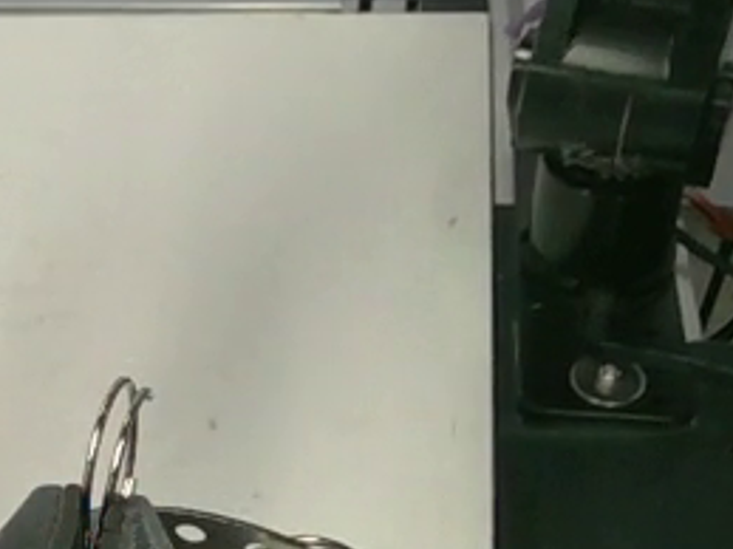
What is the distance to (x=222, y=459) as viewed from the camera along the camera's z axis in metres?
0.516

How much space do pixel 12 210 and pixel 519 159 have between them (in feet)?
0.873

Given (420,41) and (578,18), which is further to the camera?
(420,41)

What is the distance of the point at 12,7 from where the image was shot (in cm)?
82.2

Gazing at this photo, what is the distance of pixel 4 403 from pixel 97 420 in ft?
0.153

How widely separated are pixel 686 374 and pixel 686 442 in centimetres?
3.7

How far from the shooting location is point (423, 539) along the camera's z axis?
19.23 inches

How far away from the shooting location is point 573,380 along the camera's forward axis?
1.783ft

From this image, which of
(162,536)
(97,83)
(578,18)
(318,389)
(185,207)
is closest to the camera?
(162,536)

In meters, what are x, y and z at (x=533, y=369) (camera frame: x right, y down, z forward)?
(0.069, 0.042, 0.547)

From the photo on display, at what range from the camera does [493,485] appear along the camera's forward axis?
0.511 m

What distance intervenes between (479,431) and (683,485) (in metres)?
0.082

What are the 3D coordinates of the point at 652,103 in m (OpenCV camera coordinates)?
(0.102, -0.062, 0.485)

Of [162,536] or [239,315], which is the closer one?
[162,536]

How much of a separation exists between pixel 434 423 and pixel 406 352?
0.043 m

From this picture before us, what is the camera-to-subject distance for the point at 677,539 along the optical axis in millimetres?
488

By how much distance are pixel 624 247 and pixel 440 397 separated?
0.331ft

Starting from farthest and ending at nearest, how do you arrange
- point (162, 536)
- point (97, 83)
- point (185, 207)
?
point (97, 83)
point (185, 207)
point (162, 536)

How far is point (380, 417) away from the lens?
536 millimetres

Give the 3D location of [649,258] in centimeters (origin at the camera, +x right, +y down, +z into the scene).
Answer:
(11.9, -0.5, 56.4)

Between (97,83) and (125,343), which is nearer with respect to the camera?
(125,343)

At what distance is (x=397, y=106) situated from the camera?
71.2 cm

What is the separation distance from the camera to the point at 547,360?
0.550 meters
